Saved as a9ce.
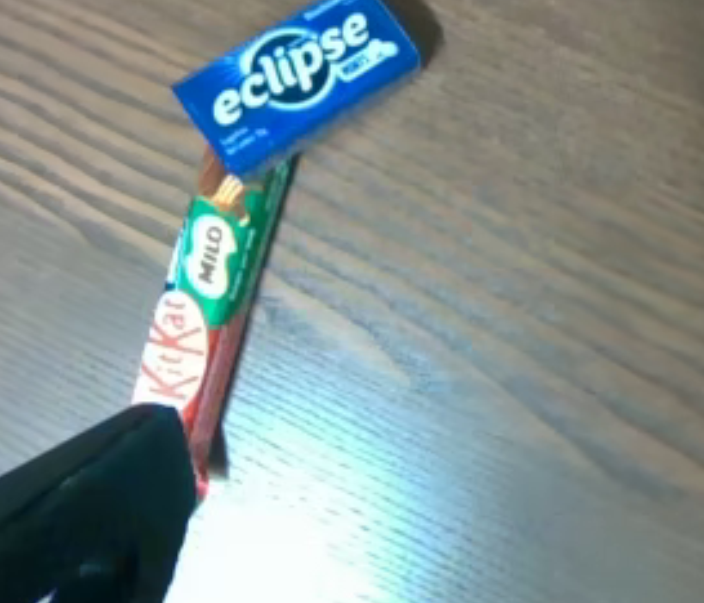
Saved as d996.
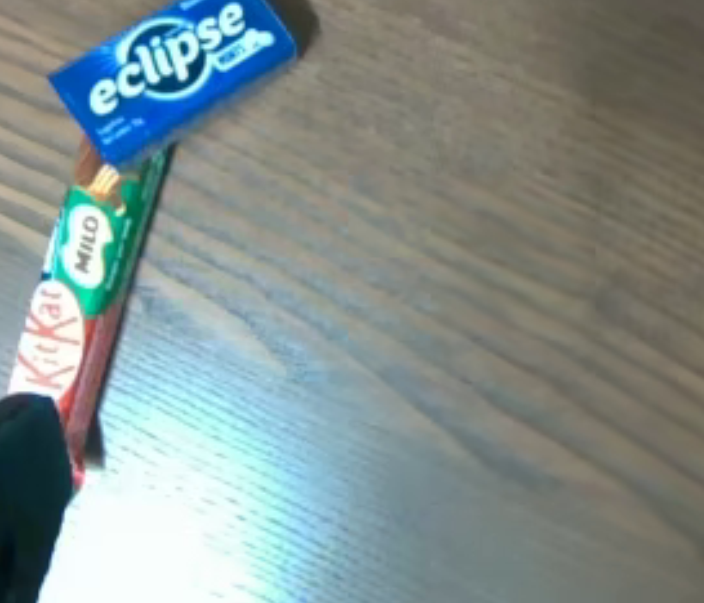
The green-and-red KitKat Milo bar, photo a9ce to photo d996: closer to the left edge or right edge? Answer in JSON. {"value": "left edge"}
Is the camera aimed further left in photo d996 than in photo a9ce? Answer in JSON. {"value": "no"}
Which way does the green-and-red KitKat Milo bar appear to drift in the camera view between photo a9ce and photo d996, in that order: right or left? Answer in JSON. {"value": "left"}
